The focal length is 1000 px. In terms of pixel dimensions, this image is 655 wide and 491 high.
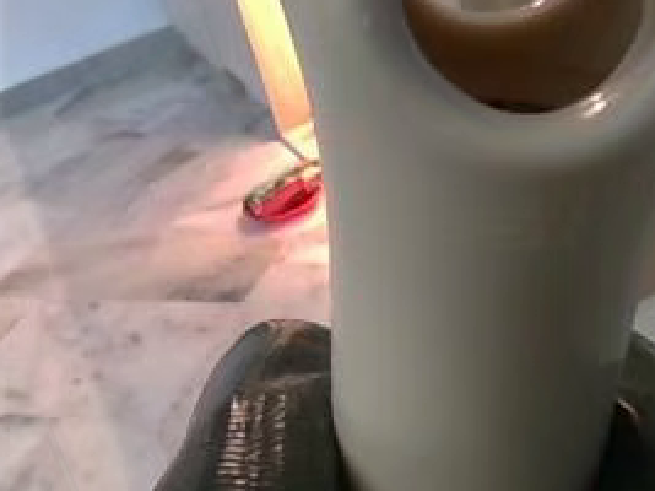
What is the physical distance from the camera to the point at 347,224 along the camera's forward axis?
6.5 cm

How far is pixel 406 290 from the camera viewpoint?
6.2 cm

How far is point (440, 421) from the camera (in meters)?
0.065

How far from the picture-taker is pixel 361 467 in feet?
0.229

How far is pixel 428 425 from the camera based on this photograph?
6.5 centimetres

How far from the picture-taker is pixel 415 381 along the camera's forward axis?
64 mm

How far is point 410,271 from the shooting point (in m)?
0.061

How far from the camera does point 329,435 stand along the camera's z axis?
7.1 cm

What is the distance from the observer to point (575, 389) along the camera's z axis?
0.065m
